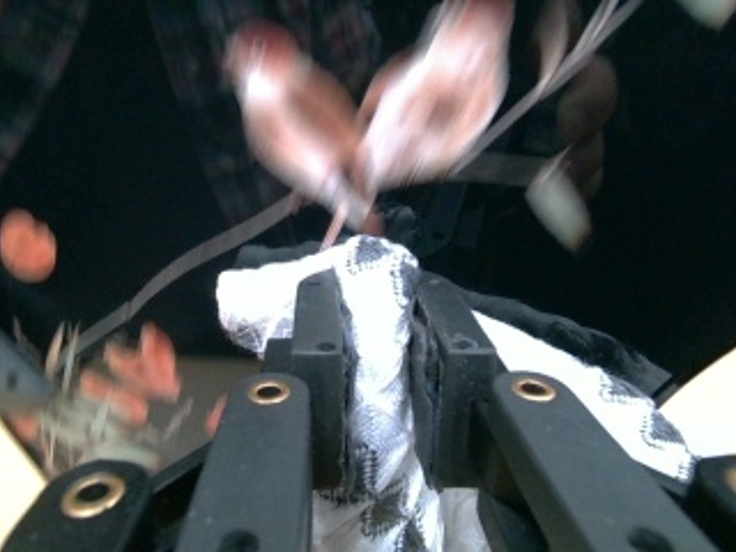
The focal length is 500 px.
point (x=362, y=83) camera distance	9.4 centimeters
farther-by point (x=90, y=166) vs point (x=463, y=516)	2.1 centimeters
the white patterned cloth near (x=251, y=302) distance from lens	9.5 centimeters
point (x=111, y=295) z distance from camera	12.5 centimeters
